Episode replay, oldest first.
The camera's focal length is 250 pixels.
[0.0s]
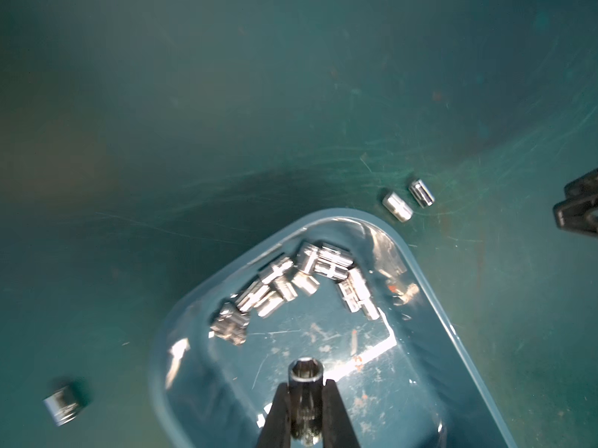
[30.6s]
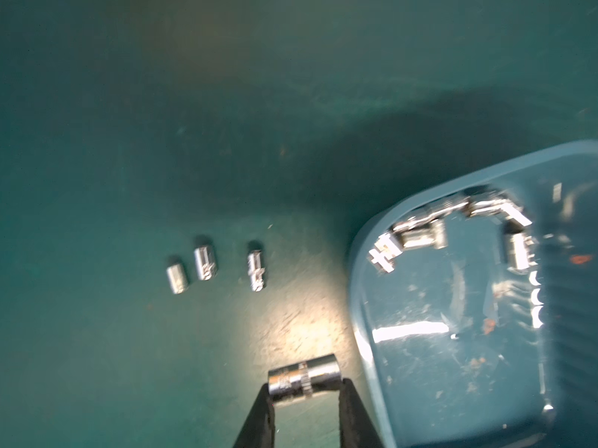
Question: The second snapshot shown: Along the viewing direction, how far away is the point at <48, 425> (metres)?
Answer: 0.211 m

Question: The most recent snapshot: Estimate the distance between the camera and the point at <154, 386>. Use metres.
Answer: 0.205 m

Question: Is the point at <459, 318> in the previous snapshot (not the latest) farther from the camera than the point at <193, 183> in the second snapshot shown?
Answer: Yes

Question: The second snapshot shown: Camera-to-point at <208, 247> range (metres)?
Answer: 0.182 m

